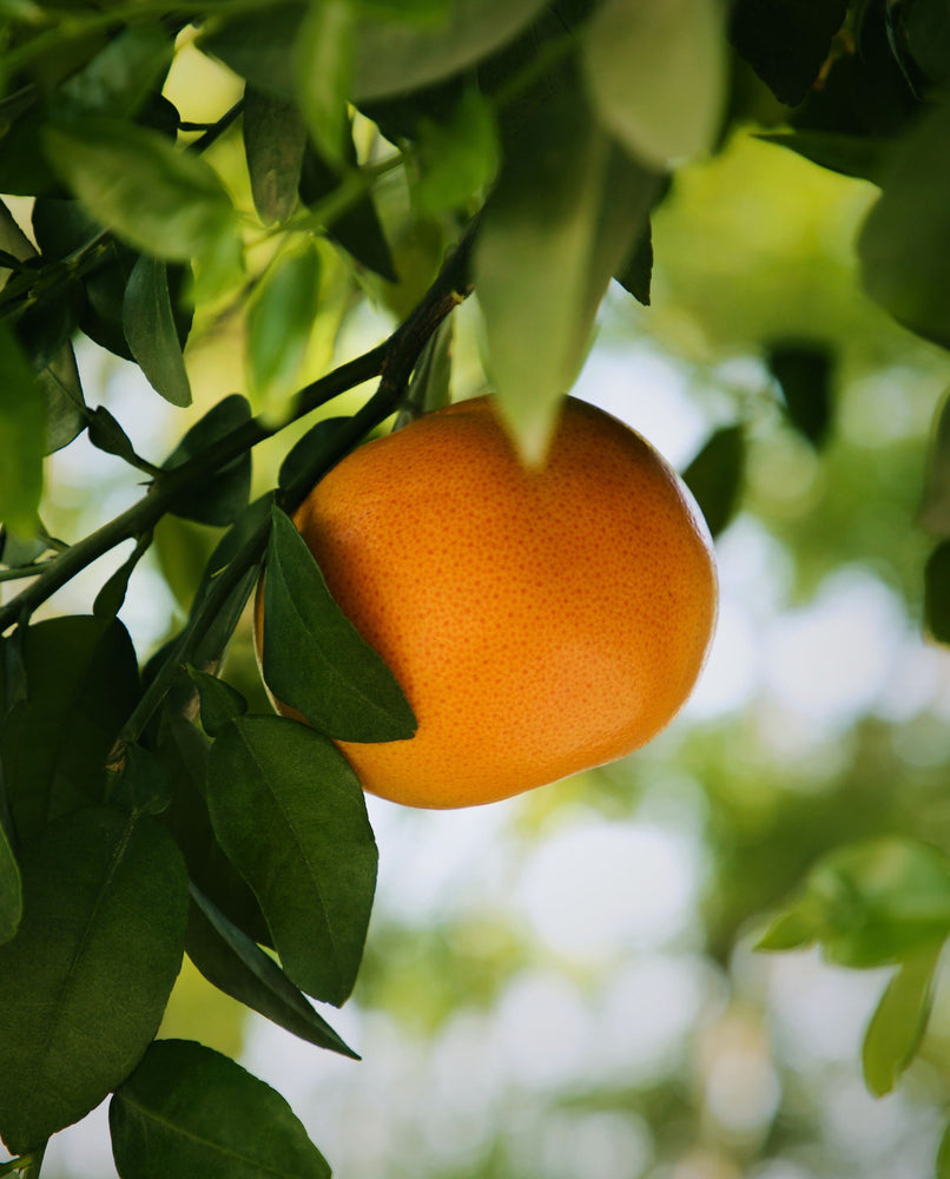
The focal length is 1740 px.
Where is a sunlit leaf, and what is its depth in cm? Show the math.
Pixel: (298, 845)
Edge pixels: (256, 718), (345, 999)
Size in the image = sqrt((345 - 256)^2 + (999 - 718)^2) = 295 px
True size: about 5.4 cm
Distance from the camera = focal length * true size / size in the image = 1740 * 5.4 / 295 = 31.9 cm
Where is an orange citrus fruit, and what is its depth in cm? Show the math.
Pixel: (513, 595)
Edge pixels: (350, 454), (661, 726)
Size in the image = sqrt((661 - 350)^2 + (726 - 454)^2) = 413 px
True size: about 8.8 cm
Distance from the camera = focal length * true size / size in the image = 1740 * 8.8 / 413 = 37.1 cm
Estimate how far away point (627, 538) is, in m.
0.371
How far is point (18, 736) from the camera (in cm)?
37.5
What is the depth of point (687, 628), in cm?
38.9
